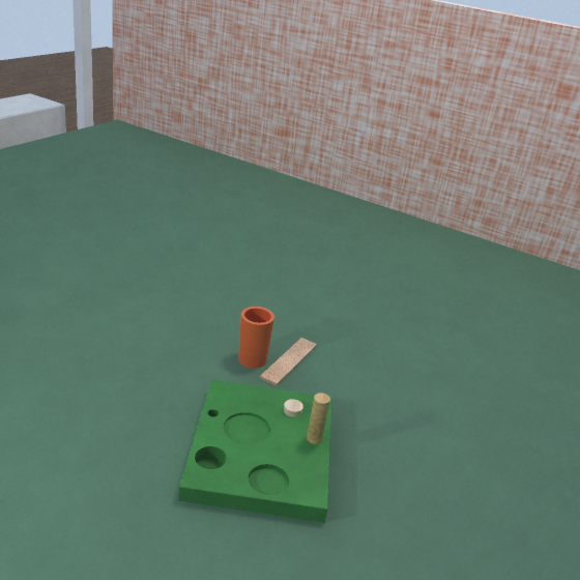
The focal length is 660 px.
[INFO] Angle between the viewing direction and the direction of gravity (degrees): 60 degrees
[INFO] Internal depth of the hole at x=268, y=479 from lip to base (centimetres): 0.5 cm
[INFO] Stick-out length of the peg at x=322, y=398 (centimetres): 4.9 cm
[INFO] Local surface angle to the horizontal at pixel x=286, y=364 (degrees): 1 degree
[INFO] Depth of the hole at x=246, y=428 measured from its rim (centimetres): 0.3 cm
